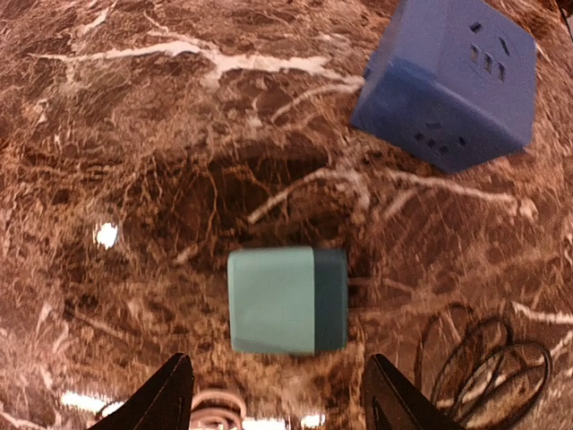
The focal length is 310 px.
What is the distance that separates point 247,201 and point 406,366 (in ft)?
0.376

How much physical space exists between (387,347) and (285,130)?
11.5 cm

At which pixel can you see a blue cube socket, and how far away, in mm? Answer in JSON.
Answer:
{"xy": [448, 81], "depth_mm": 82}

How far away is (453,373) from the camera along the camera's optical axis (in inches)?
5.23

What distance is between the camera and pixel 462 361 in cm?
13.3

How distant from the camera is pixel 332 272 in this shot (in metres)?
0.110

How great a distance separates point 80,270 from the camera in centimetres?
13.5

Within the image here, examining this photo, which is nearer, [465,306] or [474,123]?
[474,123]

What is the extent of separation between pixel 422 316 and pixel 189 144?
14.1 cm

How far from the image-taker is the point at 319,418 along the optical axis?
0.131m

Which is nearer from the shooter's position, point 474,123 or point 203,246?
point 474,123

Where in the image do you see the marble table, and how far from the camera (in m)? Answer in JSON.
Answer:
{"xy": [135, 134], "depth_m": 0.139}

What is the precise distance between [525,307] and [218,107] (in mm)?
204

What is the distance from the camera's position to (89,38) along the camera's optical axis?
143mm

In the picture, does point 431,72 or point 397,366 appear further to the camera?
point 397,366

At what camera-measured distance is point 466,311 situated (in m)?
0.135

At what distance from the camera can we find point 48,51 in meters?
0.142

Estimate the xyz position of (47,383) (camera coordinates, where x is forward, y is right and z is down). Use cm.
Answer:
(13.1, -14.0, 10.2)

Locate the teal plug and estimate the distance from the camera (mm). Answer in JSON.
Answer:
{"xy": [286, 299], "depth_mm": 109}

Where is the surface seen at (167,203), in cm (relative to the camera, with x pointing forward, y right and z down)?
(13.7, -5.1, -0.6)
